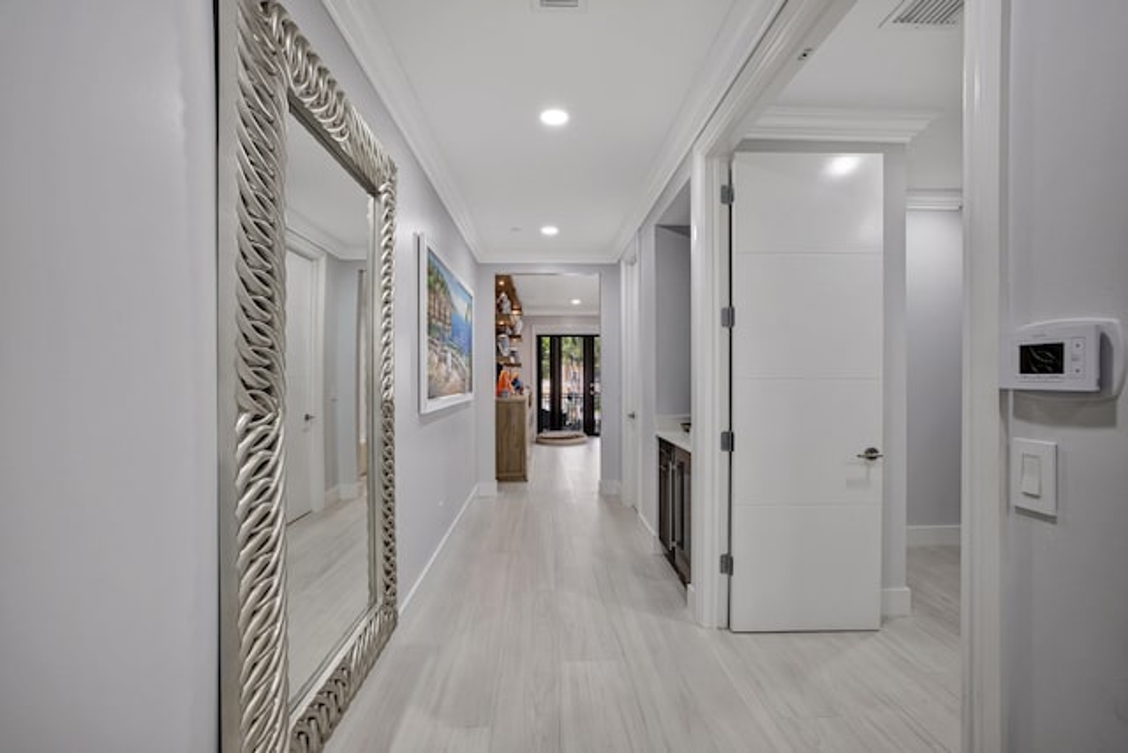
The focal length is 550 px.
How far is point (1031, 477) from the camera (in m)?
0.848
